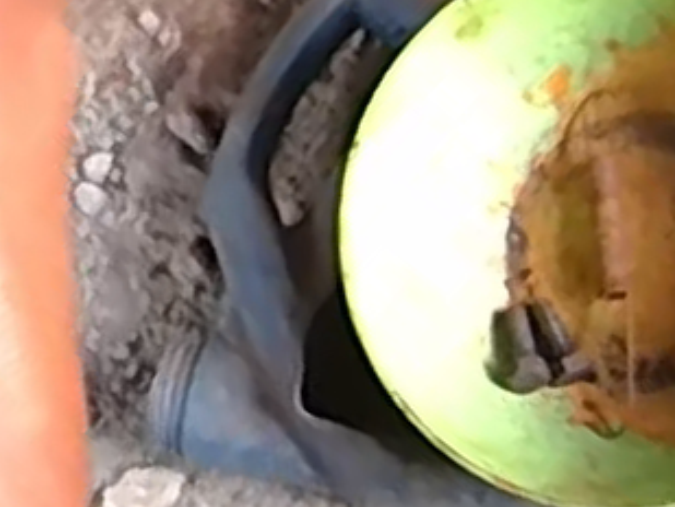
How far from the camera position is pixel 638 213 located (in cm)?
51.5

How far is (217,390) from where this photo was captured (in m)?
0.524

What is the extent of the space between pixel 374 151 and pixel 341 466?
0.373 feet

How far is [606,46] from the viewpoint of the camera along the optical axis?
1.693 feet

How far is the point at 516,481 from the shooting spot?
1.504ft

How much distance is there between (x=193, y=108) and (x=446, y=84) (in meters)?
0.146

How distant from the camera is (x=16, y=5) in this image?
1.108 ft

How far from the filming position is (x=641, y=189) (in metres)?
0.516

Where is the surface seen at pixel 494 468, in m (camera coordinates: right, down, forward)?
(0.052, 0.071, 0.462)

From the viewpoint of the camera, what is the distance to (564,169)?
0.531 m

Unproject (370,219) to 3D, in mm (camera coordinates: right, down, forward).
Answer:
(11, -12, 486)

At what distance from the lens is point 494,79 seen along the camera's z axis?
1.704 feet

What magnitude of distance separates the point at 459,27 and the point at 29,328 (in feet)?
0.726

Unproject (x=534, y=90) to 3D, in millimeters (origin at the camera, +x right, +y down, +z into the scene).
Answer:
(74, -61, 526)

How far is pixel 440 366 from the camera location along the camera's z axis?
498 mm
